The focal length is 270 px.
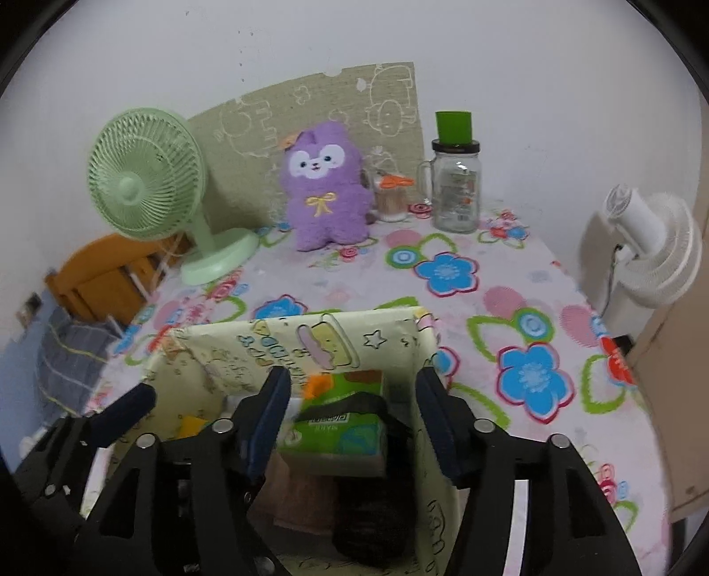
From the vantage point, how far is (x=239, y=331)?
0.560 ft

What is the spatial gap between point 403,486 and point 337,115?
0.52 meters

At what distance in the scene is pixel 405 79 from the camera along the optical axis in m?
0.35

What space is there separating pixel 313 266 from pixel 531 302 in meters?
0.29

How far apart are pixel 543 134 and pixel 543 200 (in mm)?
154

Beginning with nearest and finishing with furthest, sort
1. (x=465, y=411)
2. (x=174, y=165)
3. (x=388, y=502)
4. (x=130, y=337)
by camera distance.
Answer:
(x=465, y=411), (x=388, y=502), (x=174, y=165), (x=130, y=337)

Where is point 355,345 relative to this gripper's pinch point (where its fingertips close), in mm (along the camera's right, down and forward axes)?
(1, -10, 39)

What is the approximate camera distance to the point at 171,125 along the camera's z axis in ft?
0.77

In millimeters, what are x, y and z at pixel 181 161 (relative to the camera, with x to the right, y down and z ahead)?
(-225, -186, 271)

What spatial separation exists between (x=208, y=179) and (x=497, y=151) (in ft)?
1.93

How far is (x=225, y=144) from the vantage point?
0.43 m

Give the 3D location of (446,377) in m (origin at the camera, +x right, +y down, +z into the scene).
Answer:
(0.082, 0.064, 0.221)

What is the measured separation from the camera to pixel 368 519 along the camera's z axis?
0.379 feet

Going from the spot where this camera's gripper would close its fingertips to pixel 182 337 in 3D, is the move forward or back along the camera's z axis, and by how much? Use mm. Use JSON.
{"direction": "forward", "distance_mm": 50}

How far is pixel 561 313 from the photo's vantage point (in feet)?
0.79

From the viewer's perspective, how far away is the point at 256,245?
47.3cm

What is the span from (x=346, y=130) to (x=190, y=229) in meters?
0.33

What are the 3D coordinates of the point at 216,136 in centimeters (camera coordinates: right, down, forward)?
(-26.8, -33.0, 41.5)

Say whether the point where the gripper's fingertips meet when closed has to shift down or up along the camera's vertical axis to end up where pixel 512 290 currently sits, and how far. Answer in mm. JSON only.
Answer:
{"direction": "up", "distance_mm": 51}

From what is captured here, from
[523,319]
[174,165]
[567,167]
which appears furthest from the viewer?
[567,167]

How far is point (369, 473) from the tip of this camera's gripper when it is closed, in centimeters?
6.1

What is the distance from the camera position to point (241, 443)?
0.07 m

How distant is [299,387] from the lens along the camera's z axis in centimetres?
20.0

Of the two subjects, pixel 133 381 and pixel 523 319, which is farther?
pixel 133 381

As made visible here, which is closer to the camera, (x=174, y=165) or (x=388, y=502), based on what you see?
(x=388, y=502)

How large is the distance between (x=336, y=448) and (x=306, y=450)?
0.058 feet
